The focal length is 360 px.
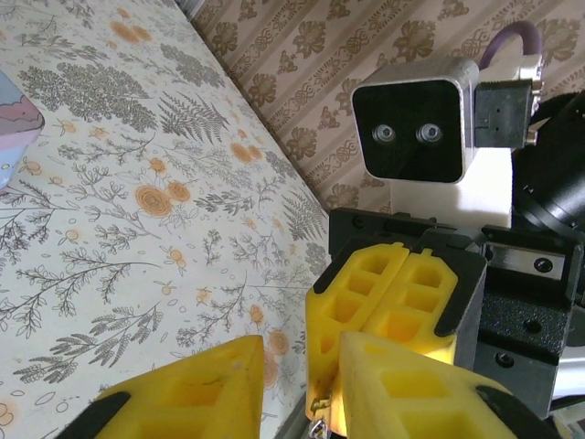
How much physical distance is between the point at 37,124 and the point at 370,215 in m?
0.23

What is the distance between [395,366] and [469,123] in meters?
0.09

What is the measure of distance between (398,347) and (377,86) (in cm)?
9.4

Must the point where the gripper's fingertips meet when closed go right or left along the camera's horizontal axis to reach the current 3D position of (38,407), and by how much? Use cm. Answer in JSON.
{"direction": "left", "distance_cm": 15.6}

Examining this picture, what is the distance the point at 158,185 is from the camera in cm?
39.1

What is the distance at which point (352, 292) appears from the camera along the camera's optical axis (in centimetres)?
12.3

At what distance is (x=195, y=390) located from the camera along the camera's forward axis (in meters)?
0.07

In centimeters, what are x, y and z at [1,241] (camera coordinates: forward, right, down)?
(24.7, -20.6, 1.5)

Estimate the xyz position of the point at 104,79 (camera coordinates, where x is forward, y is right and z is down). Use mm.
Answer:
(425, -230, -170)

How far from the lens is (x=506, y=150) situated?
0.14 m

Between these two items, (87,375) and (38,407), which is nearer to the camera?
(38,407)

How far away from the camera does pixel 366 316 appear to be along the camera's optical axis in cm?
11.2

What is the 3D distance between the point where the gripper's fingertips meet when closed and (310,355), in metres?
0.01

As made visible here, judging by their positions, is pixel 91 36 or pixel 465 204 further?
pixel 91 36

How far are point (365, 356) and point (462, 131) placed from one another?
0.292 feet

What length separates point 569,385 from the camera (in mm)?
310

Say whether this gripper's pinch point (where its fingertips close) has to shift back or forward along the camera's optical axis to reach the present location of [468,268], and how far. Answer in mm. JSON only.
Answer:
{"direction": "forward", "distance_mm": 26}

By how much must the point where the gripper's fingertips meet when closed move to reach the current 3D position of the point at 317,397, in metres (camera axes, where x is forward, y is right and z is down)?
(0.004, 0.004, 0.015)

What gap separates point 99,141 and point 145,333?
0.677 ft

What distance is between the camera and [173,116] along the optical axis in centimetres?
48.4

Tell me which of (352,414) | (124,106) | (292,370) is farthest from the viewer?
(124,106)

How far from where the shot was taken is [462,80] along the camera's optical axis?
0.12 metres

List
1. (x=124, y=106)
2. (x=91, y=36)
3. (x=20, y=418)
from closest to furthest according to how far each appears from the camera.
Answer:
(x=20, y=418) → (x=124, y=106) → (x=91, y=36)

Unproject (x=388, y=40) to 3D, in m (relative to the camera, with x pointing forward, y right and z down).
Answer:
(0.611, 0.161, -0.310)

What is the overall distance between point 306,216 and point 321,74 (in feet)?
0.92

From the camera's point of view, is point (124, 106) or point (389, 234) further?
point (124, 106)

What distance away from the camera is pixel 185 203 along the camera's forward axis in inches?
15.96
